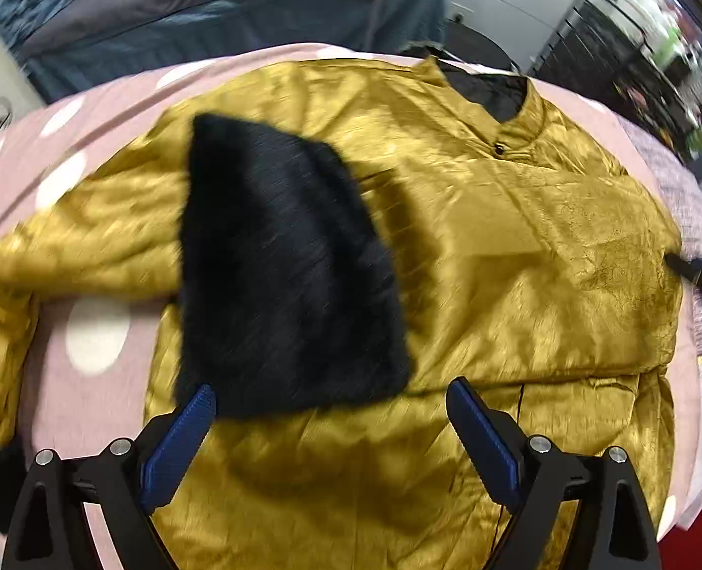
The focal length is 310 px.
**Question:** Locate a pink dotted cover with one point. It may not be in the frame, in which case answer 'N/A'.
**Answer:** (x=95, y=384)

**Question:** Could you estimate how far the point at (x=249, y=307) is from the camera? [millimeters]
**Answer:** 137 millimeters.

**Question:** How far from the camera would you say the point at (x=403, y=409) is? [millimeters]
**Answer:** 177 millimeters.

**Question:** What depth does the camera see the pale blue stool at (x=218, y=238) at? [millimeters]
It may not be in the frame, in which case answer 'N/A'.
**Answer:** N/A

